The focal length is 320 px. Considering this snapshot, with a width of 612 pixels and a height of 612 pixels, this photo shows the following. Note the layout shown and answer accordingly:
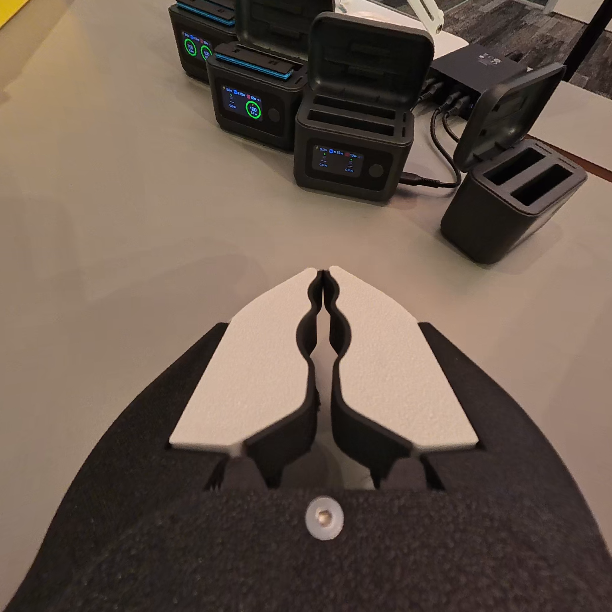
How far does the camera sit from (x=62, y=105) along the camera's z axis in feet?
0.88

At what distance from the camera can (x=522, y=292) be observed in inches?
7.85

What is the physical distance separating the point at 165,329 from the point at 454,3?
358.7 cm

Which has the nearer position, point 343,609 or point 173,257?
point 343,609

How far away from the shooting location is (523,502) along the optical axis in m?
0.05

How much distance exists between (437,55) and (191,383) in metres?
0.47

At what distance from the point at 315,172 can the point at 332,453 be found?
0.574 feet

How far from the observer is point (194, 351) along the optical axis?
8.8 centimetres

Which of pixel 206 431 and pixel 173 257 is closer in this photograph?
pixel 206 431

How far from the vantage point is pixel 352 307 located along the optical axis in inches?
3.99

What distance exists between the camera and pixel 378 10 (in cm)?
41.6

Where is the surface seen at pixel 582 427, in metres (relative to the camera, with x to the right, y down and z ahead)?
(0.141, 0.061, 0.159)

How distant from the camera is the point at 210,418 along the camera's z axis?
0.233ft

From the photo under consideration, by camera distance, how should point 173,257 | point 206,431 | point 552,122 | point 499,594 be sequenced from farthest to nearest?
point 552,122
point 173,257
point 206,431
point 499,594

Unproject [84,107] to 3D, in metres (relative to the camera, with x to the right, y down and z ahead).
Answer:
(-0.181, -0.164, 0.268)

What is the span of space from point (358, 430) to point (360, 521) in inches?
0.80

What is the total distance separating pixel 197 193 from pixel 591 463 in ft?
0.90

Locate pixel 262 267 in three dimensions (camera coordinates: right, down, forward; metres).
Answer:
(-0.026, -0.024, 0.198)

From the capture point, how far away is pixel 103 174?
0.23 meters

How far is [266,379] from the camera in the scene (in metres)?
0.08

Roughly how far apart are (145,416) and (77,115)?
29.7 cm

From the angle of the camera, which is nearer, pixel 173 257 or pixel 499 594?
pixel 499 594

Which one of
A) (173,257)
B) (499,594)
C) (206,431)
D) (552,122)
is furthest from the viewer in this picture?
(552,122)
